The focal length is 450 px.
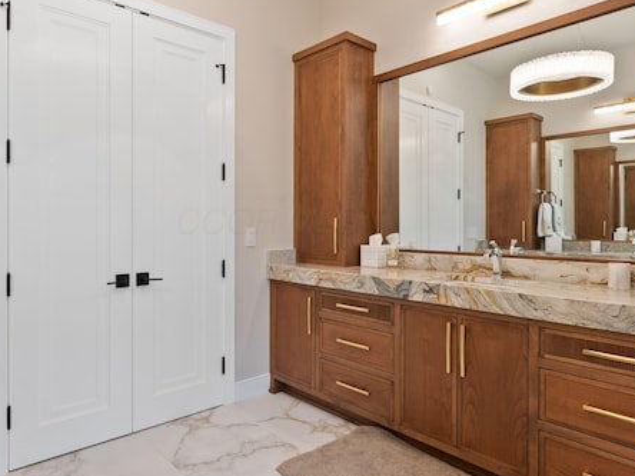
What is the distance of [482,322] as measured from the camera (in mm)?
2143

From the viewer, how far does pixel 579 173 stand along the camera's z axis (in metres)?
2.45

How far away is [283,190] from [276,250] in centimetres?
44

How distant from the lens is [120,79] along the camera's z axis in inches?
92.5

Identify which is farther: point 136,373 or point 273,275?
point 273,275

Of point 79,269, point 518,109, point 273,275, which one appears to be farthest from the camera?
point 273,275

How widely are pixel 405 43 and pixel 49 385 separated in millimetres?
2947

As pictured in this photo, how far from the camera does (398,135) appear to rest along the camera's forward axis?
10.3 ft

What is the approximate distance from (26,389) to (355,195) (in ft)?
7.27

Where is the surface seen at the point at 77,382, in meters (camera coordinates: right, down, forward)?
(-1.25, 0.75, 2.25)

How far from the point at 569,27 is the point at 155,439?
3060mm

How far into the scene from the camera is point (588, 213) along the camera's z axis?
7.93 feet

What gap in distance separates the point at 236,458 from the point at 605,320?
1.74m

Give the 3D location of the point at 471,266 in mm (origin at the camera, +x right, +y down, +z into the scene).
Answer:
(891, 164, 2790)

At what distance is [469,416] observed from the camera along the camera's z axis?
7.24 feet

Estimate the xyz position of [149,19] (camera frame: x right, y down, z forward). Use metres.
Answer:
(-0.97, -1.27, 2.47)

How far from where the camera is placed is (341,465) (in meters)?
2.25

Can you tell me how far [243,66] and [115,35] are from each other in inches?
35.2

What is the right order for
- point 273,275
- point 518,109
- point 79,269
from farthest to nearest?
1. point 273,275
2. point 518,109
3. point 79,269

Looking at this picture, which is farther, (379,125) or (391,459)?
(379,125)

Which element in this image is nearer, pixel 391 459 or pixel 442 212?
pixel 391 459

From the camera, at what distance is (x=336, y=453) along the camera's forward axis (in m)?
2.36

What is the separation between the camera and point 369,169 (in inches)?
126
